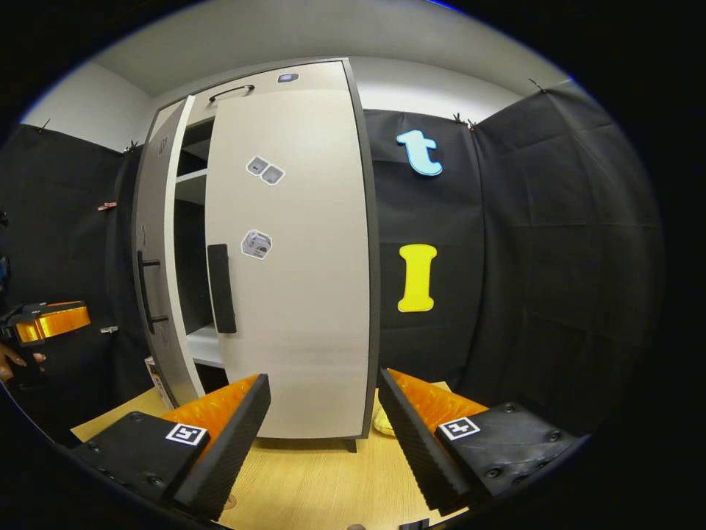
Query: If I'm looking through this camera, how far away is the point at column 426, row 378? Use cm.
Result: Roughly 101.8 centimetres
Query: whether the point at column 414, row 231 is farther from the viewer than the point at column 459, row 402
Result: Yes
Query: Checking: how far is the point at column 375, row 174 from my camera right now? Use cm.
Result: Roughly 94.4 centimetres
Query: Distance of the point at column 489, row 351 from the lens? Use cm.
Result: Roughly 90.3 centimetres
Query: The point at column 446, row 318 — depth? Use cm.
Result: Roughly 98.9 centimetres
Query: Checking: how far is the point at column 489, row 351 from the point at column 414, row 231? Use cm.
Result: Roughly 72.1 centimetres
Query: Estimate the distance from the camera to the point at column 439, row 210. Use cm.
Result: Roughly 95.9 centimetres
